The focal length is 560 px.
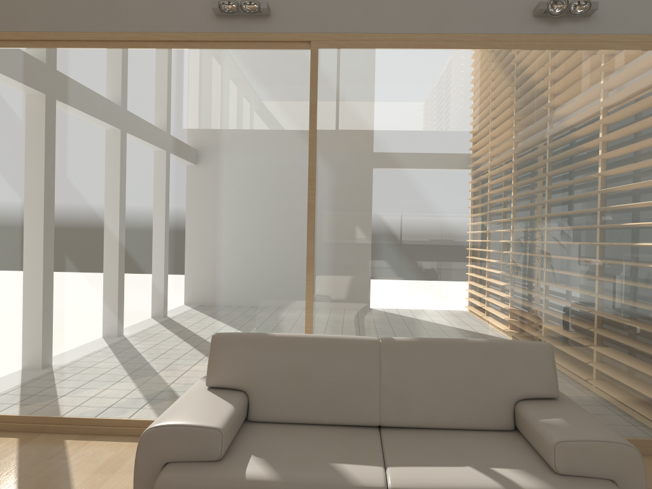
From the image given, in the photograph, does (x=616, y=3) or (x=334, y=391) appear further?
(x=616, y=3)

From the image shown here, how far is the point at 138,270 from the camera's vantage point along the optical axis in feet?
12.5

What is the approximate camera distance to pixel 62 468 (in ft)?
10.6

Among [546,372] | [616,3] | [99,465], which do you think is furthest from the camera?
[616,3]

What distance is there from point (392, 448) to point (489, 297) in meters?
1.50

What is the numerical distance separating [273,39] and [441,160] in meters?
1.36

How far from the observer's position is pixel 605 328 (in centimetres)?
364

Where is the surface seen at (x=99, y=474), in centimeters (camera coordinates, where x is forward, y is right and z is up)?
(317, -127, -129)

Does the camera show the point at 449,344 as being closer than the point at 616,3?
Yes

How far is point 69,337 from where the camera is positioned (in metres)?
3.83

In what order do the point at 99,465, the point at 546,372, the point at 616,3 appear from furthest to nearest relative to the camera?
the point at 616,3
the point at 99,465
the point at 546,372

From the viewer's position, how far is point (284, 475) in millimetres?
2224

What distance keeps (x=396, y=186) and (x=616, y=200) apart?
4.62ft

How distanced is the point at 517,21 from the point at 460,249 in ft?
4.97

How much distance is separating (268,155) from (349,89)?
27.0 inches

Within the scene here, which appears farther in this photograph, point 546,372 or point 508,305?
point 508,305

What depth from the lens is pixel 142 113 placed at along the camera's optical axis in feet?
12.4

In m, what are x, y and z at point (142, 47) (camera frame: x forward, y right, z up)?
(3.78, -1.23, 1.32)

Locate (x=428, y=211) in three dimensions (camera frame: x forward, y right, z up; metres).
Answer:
(3.69, 0.67, 0.22)

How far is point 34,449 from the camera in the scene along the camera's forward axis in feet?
11.5

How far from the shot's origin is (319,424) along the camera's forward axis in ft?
9.18

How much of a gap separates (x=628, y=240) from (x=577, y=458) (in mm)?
1889

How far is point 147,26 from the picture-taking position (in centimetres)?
375
